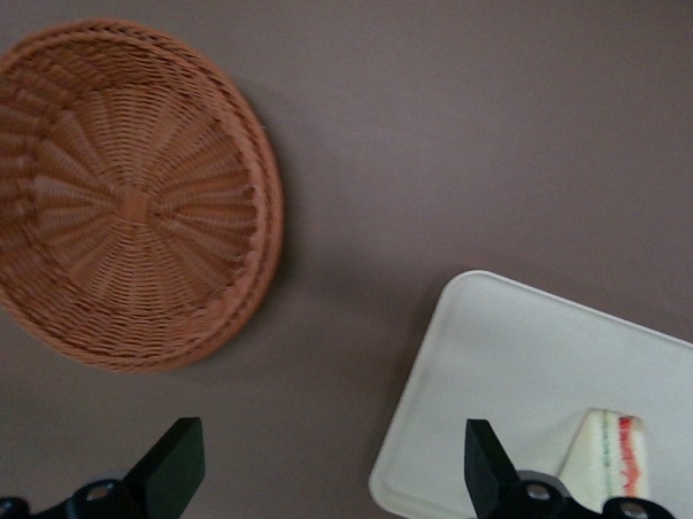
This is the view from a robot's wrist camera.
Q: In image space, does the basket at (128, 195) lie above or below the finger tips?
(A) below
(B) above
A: (B)
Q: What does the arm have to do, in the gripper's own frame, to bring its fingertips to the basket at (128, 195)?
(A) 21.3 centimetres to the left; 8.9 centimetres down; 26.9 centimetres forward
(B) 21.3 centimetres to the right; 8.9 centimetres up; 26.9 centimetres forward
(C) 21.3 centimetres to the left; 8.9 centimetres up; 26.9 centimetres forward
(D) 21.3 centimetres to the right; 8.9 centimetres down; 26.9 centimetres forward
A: (C)
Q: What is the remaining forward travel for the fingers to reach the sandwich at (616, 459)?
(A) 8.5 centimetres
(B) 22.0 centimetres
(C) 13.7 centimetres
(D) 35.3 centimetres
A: (B)
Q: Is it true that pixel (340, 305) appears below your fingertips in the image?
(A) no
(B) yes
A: (A)
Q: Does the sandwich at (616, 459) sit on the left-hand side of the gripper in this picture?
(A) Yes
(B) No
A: (B)
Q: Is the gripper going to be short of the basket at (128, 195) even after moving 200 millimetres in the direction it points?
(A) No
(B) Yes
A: (B)
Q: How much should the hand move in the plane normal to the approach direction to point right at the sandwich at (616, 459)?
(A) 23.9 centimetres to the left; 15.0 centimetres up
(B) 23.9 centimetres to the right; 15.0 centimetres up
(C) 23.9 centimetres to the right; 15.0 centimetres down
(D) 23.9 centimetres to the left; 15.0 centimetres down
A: (C)
